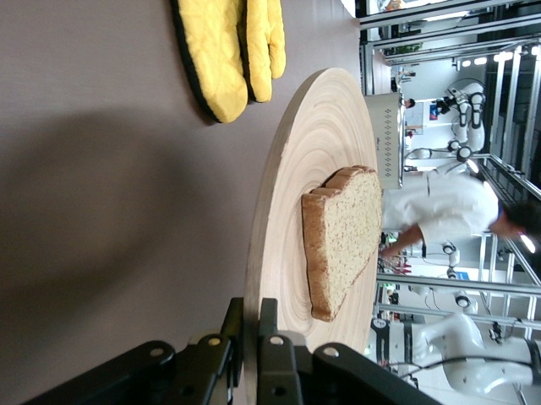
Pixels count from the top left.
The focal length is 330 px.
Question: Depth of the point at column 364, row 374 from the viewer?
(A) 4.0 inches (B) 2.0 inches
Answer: (A)

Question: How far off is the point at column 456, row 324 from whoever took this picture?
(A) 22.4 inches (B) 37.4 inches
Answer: (B)

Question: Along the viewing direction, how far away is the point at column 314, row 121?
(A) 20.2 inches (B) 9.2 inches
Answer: (B)

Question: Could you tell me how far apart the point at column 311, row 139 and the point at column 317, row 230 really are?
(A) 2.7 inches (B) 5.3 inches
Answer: (A)

